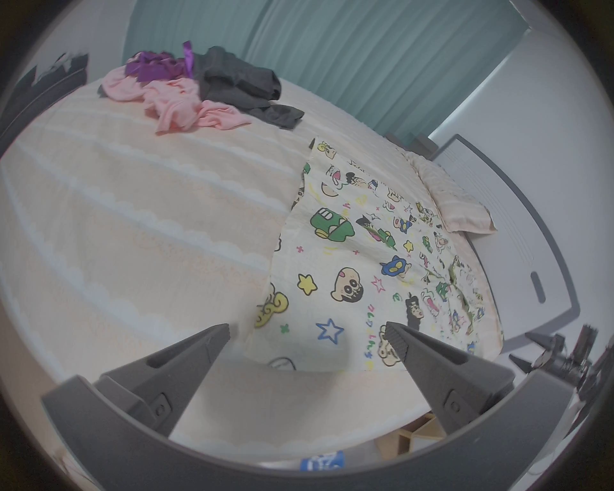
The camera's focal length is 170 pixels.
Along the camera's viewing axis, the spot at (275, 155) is 24.3 centimeters out.
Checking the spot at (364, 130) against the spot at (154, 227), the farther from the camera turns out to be the spot at (364, 130).
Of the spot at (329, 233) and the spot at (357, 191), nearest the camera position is the spot at (329, 233).
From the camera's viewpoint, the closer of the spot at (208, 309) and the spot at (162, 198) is the spot at (208, 309).
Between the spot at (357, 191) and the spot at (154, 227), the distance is 30.3 centimeters.
